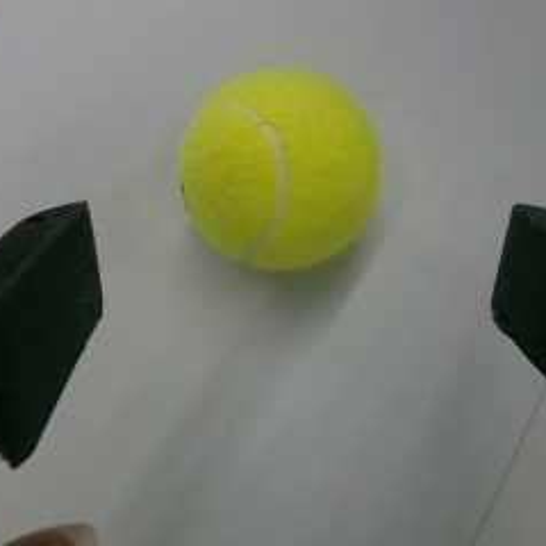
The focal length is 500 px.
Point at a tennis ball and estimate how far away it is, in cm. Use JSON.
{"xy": [278, 151], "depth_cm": 13.8}
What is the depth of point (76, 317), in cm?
9.1
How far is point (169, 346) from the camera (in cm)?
17.5
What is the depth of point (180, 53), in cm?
23.2
